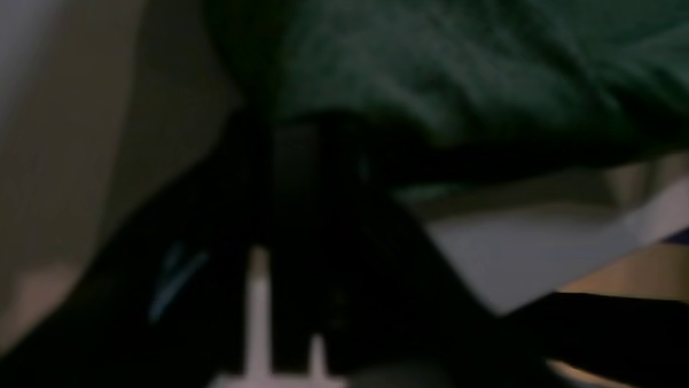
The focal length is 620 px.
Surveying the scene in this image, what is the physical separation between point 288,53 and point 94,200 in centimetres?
4.5

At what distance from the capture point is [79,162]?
10.9 cm

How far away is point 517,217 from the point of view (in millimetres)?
192

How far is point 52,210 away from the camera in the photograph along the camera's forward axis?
0.349ft

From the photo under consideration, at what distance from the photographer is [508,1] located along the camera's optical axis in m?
0.16

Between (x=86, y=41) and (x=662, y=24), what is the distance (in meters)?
0.21

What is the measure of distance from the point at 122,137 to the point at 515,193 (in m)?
0.12

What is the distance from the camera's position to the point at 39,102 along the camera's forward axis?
10.5cm

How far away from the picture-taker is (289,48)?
0.11m

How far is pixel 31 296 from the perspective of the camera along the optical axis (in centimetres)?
10.4

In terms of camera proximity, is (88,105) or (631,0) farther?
(631,0)

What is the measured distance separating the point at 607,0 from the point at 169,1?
0.16 meters

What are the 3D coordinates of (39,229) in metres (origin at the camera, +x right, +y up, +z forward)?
(-0.054, -0.006, 0.105)

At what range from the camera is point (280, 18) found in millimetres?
114

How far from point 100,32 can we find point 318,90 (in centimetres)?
4.2

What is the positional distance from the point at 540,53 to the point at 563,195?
59 millimetres

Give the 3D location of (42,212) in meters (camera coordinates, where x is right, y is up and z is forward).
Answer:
(-0.053, -0.003, 0.105)

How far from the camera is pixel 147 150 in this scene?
0.12 meters

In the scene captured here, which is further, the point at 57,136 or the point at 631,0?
the point at 631,0

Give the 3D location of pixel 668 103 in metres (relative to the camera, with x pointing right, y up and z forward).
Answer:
(0.102, 0.028, 0.209)
